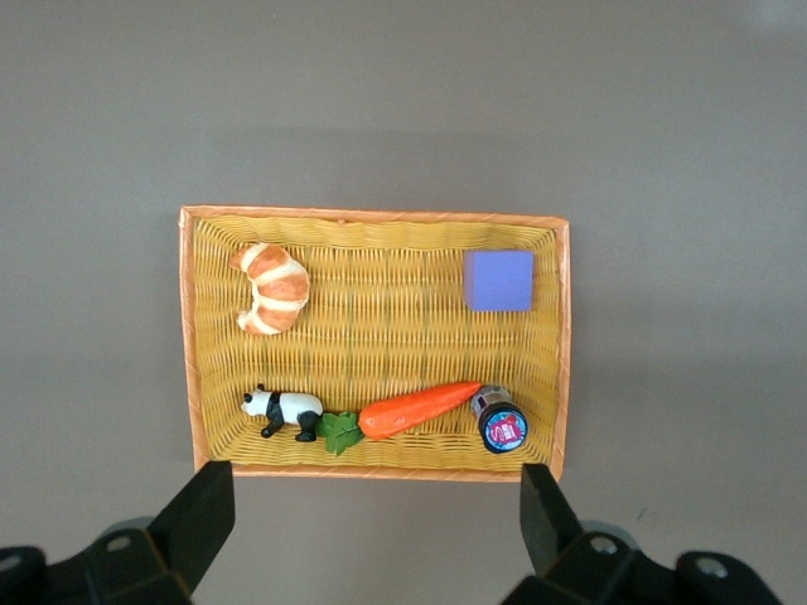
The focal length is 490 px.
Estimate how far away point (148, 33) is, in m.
0.524
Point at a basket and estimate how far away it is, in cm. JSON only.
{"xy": [385, 328], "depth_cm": 56.0}
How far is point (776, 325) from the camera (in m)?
0.577
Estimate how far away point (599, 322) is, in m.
0.572
